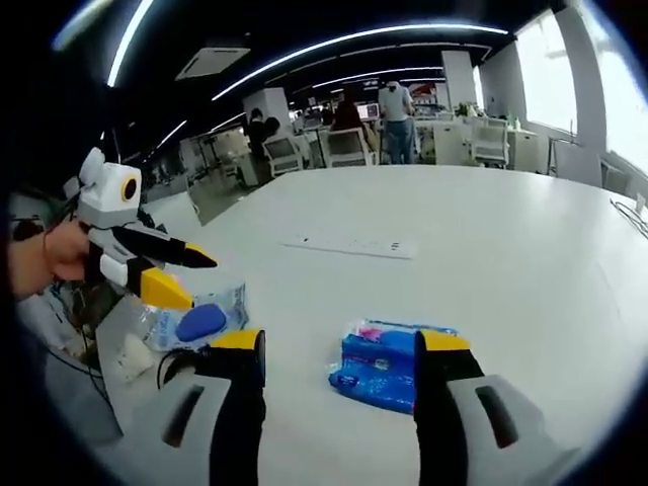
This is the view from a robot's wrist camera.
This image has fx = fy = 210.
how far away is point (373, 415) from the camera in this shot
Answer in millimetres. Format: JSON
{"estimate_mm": 160}
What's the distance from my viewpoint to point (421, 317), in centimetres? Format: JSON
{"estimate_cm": 25.4}
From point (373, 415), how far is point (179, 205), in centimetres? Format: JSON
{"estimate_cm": 224.2}
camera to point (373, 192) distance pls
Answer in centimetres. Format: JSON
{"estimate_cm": 64.3}
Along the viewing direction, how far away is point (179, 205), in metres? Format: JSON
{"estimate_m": 1.689}
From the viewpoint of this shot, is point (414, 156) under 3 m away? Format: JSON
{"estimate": true}
